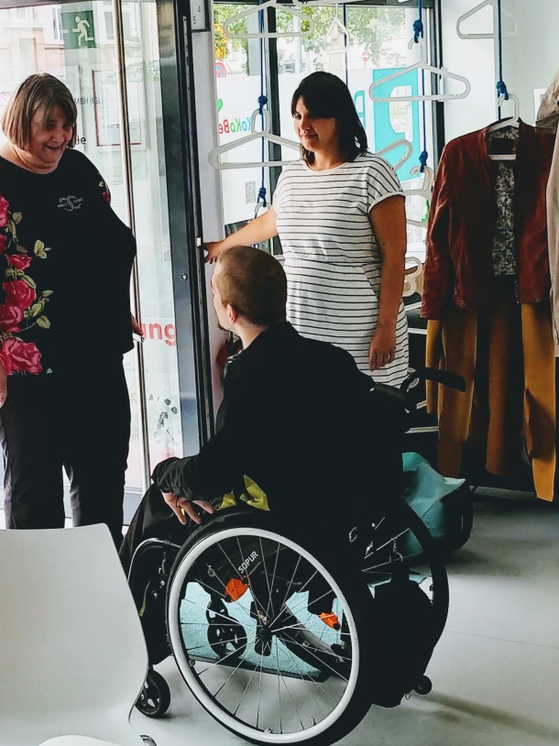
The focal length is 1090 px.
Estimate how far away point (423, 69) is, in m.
3.443
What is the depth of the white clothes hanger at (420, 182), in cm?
376.2
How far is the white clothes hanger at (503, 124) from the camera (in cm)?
327.7
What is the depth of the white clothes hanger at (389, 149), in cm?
342.2
